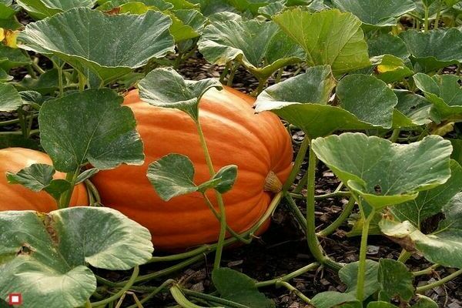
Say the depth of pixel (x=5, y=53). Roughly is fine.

It's 317 centimeters away.

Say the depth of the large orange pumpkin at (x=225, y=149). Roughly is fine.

It's 275 centimeters away.

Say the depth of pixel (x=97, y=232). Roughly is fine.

It's 217 centimeters away.

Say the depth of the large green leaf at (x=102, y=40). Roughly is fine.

It's 266 centimeters away.

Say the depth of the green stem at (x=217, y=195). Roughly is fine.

It's 254 centimeters away.

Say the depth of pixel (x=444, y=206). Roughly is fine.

It's 242 centimeters away.

